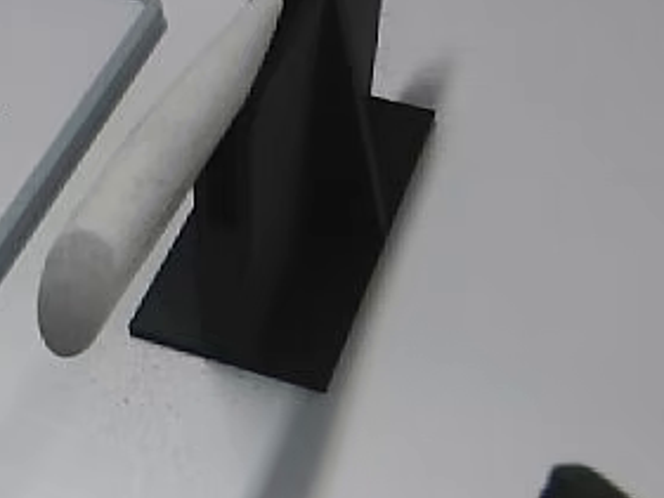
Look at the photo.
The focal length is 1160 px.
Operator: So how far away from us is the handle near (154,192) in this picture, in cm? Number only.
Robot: 27.4
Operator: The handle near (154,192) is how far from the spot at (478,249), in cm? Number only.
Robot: 21.5
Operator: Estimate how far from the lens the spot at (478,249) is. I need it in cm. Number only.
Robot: 46.4
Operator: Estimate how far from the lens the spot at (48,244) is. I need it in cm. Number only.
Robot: 45.7
